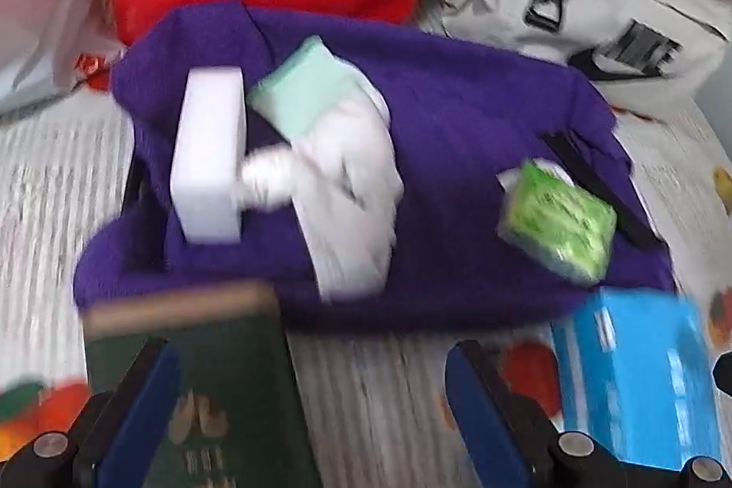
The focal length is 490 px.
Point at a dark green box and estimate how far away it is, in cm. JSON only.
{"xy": [226, 456], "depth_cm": 15.4}
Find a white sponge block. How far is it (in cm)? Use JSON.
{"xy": [206, 155], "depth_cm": 22.3}
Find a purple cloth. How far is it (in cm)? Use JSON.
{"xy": [440, 147], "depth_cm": 32.0}
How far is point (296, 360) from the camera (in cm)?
23.8
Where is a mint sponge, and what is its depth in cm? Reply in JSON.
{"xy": [301, 84], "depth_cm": 30.4}
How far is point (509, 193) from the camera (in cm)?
29.2
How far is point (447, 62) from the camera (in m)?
0.34
